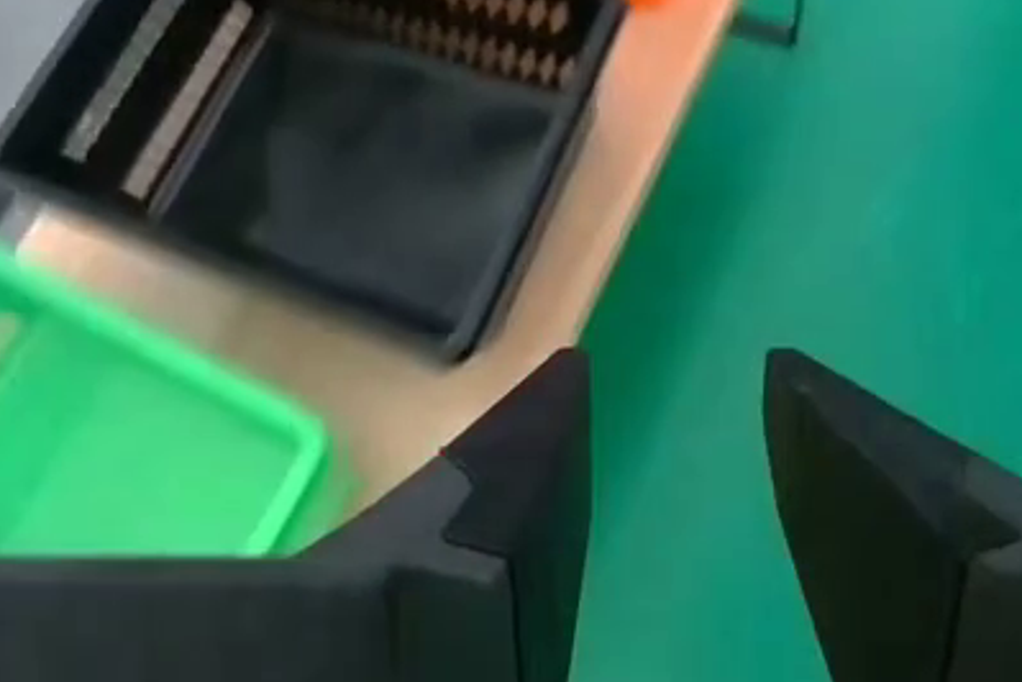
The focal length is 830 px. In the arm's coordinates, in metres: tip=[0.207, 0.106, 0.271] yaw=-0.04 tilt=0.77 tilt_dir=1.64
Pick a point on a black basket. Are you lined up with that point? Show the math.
Black basket: at (300, 108)
Going straight down, the gripper lands at: (692, 552)
Error right in the picture ≈ -0.130 m
Error up in the picture ≈ 0.137 m
Picture right, in the arm's axes = (cos(yaw), sin(yaw)) = (cos(-0.04), sin(-0.04)) = (0.999, -0.040)
Picture up, in the arm's axes = (-sin(yaw), cos(yaw)) = (0.040, 0.999)
Move = error right * picture right + error up * picture up = -0.130 * (0.999, -0.040) + 0.137 * (0.040, 0.999) = (-0.124, 0.142) m
Goal = tip + move = (0.207, 0.106) + (-0.124, 0.142) = (0.083, 0.248) m
Length of the move = sqrt((-0.124)^2 + 0.142^2) = 0.189 m
Lined up (within 0.02 m)? 0.189 >= 0.02, so no
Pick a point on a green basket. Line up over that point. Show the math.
Green basket: at (1, 424)
Going straight down, the gripper lands at: (692, 552)
Error right in the picture ≈ -0.218 m
Error up in the picture ≈ 0.029 m
Picture right, in the arm's axes = (cos(yaw), sin(yaw)) = (cos(-0.04), sin(-0.04)) = (0.999, -0.040)
Picture up, in the arm's axes = (-sin(yaw), cos(yaw)) = (0.040, 0.999)
Move = error right * picture right + error up * picture up = -0.218 * (0.999, -0.040) + 0.029 * (0.040, 0.999) = (-0.217, 0.038) m
Goal = tip + move = (0.207, 0.106) + (-0.217, 0.038) = (-0.010, 0.144) m
Length of the move = sqrt((-0.217)^2 + 0.038^2) = 0.220 m
Lined up before moving (within 0.02 m)? 0.220 >= 0.02, so no
